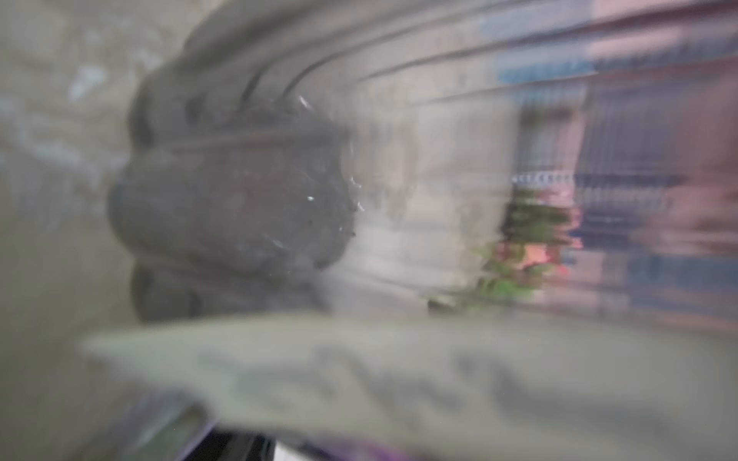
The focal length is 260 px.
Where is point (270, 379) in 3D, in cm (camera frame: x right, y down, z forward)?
(-2.9, 5.1, 8.9)

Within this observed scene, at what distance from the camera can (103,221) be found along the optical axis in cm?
6.3

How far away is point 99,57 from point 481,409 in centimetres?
15.8

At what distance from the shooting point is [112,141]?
6.4 cm

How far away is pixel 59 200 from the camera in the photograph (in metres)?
0.058

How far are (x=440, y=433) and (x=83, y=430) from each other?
0.099 m

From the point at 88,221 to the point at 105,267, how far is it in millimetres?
11

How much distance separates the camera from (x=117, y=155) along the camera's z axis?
65 mm

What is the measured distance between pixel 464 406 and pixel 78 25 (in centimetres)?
13.0

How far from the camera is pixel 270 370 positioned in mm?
90

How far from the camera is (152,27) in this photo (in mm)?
69

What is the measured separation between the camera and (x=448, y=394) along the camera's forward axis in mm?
76

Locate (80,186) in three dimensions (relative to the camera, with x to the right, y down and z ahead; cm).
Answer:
(-6.4, -0.8, 6.0)

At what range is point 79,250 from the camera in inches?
2.38
